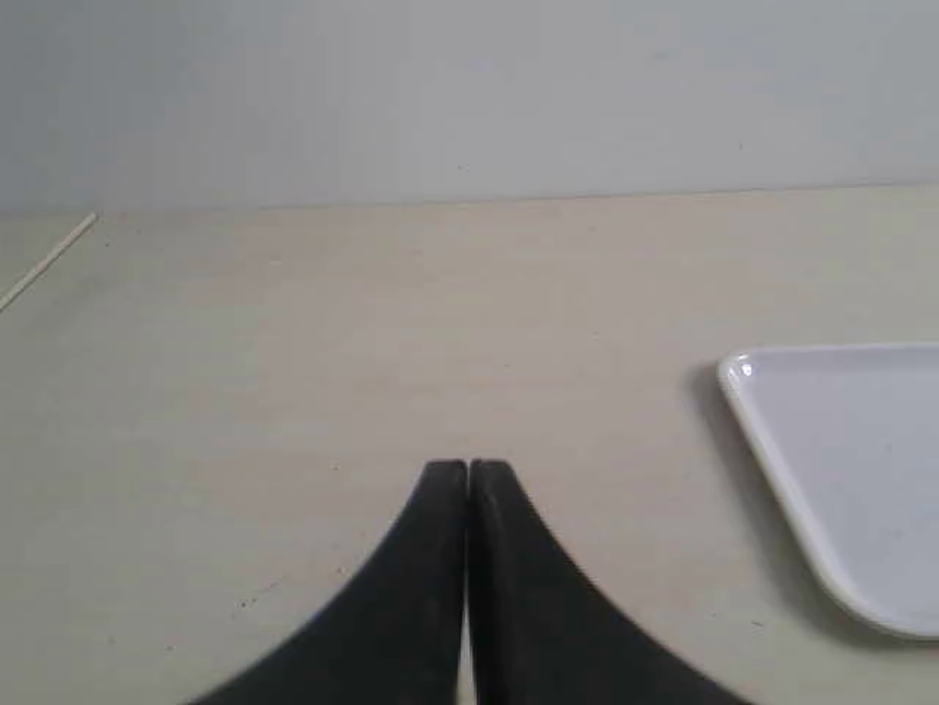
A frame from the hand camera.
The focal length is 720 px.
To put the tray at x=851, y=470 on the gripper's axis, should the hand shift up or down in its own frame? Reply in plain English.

In gripper coordinates, the vertical direction toward the tray at x=851, y=470 is down.

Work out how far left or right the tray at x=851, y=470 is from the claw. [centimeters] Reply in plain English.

The horizontal offset in the image from the tool tip to the tray at x=851, y=470 is 19.0 centimeters right.

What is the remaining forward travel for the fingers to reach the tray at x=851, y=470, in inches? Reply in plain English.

The approach depth from the fingertips to the tray at x=851, y=470 is about 8.4 inches.

